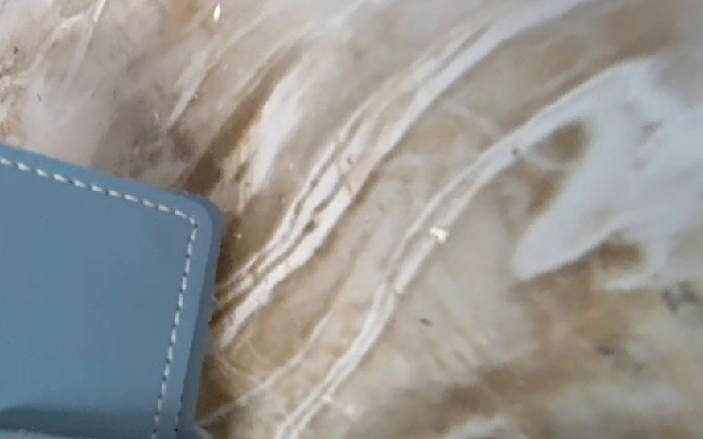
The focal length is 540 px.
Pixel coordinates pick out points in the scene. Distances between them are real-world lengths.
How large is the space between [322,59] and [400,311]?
4.5 centimetres

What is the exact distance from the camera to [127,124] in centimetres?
11.6

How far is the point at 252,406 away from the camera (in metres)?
0.095

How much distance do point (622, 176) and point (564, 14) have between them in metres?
0.024

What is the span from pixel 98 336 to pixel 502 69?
7.3 cm

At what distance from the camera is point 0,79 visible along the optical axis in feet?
0.434

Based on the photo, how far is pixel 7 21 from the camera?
13.5 cm

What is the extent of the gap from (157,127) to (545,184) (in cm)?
7.3

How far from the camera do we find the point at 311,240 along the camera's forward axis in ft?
0.323

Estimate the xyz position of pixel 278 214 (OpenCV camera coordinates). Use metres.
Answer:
(-0.014, -0.001, 0.101)

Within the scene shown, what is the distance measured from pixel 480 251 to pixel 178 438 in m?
0.056

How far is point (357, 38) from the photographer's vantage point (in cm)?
10.3

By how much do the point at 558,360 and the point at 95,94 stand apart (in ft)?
0.345

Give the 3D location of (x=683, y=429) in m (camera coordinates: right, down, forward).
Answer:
(0.040, 0.026, 0.080)

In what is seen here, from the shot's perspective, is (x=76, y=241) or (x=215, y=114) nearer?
(x=76, y=241)

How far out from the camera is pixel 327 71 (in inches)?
4.09

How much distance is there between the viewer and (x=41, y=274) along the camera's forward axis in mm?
74

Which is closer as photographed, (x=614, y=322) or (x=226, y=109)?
(x=614, y=322)

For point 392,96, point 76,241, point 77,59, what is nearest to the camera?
point 76,241

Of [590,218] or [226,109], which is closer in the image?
[590,218]

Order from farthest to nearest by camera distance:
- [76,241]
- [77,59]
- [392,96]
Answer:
[77,59], [392,96], [76,241]

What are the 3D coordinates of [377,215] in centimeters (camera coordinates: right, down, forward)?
(0.3, 0.0, 9.6)

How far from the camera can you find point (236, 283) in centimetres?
10.1
